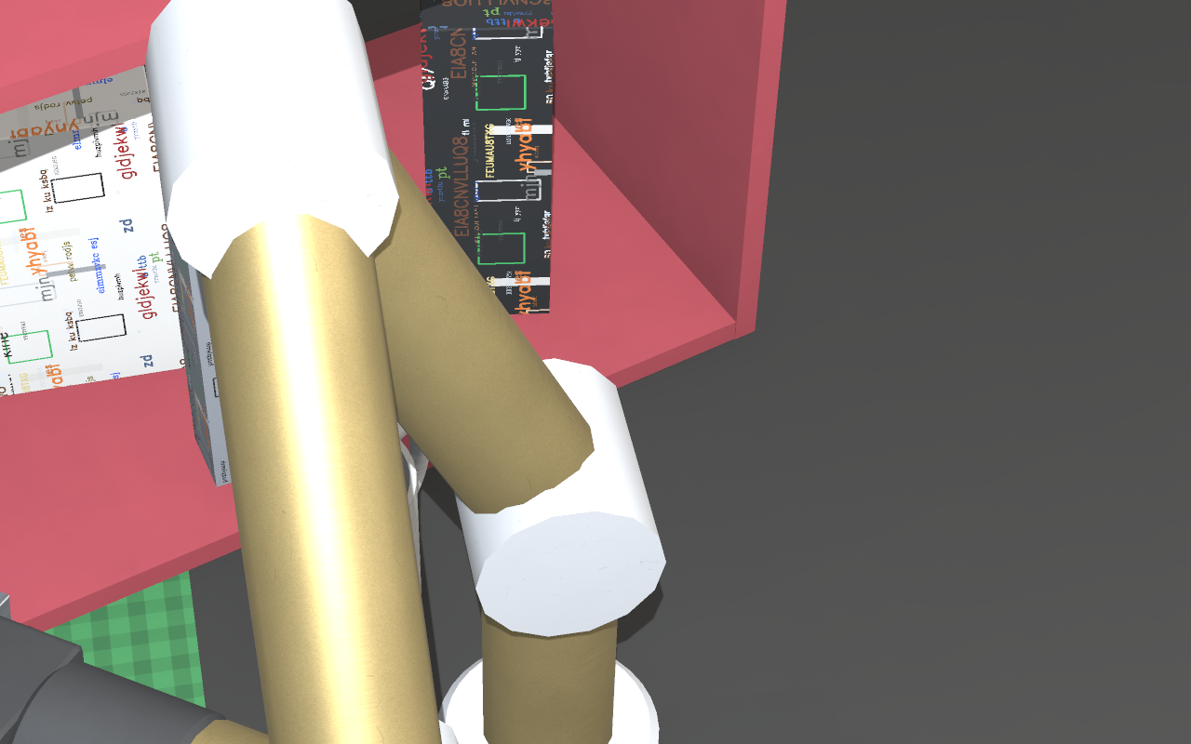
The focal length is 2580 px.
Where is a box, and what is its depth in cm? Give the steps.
Pixel: (492, 138)
Endpoints: (424, 157), (551, 157)
Size in pixels = 551 - 424 = 127 px
Physical size ≈ 6.2 cm
Depth = focal length · physical size / size in pixels = 2580 · 6.2 / 127 = 126.0 cm
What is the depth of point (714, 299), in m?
1.36
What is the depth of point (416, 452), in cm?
123.6
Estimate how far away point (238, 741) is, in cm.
89.1
